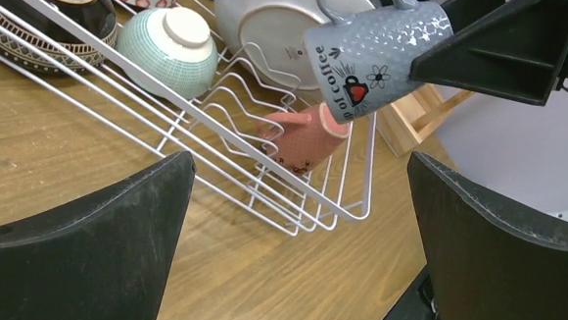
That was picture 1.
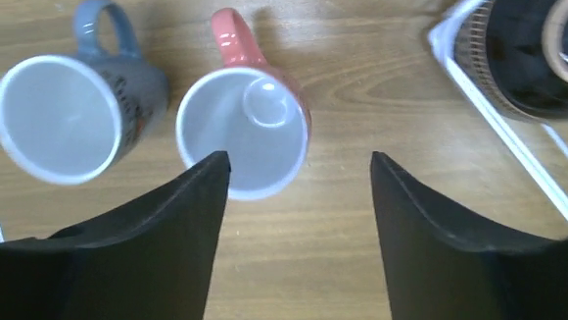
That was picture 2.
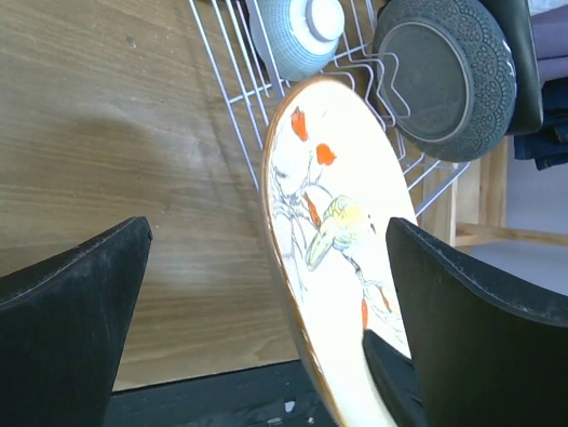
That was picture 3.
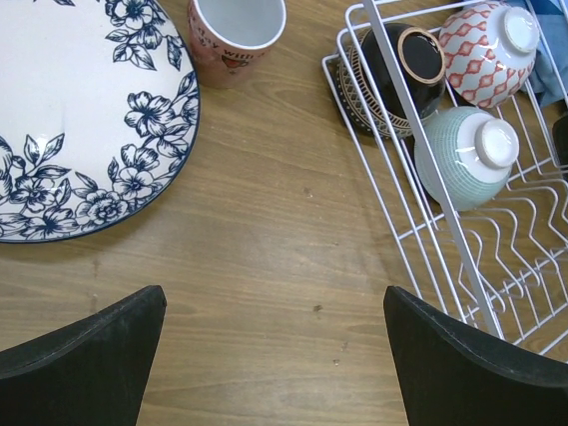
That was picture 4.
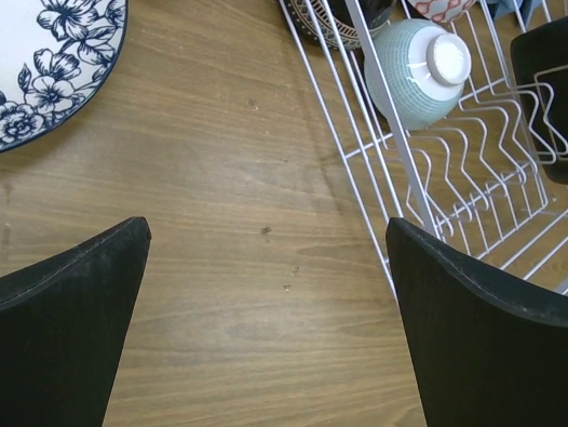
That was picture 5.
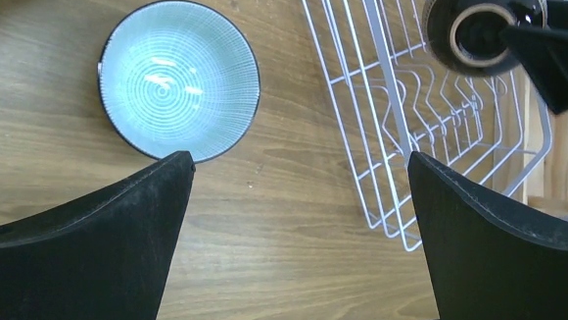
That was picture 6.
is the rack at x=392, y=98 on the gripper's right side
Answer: yes
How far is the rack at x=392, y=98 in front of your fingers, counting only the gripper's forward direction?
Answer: ~14.1 centimeters
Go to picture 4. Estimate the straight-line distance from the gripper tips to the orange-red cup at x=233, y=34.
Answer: ~22.5 centimeters
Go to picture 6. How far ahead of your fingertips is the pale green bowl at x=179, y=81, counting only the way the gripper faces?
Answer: ~13.1 centimeters
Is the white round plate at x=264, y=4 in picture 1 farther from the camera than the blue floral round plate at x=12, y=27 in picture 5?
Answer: yes
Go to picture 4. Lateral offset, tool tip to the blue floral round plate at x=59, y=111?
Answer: left: 15.3 centimeters
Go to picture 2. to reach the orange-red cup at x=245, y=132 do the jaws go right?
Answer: no
